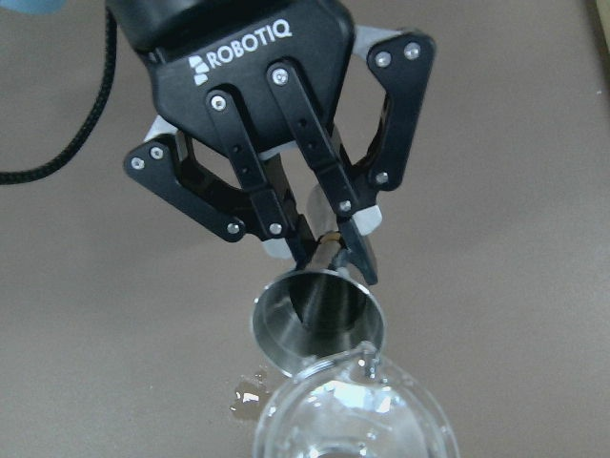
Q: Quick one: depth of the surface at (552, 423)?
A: Approximately 31.3 cm
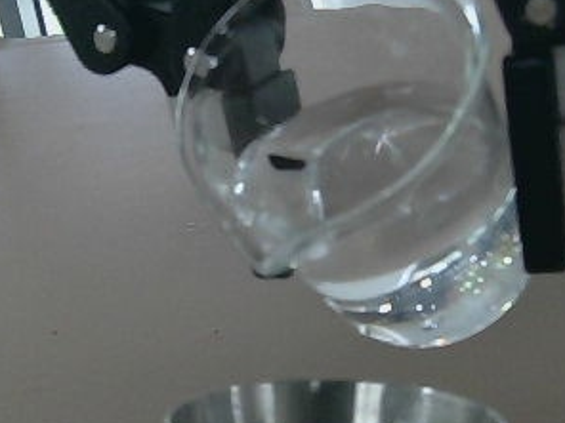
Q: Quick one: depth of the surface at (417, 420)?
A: Approximately 13.1 cm
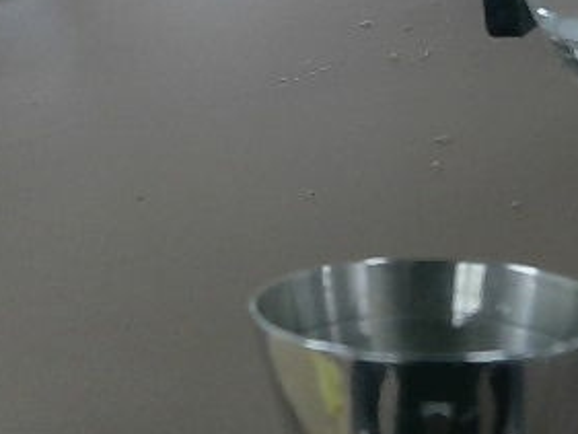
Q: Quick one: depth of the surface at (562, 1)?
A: Approximately 14.4 cm
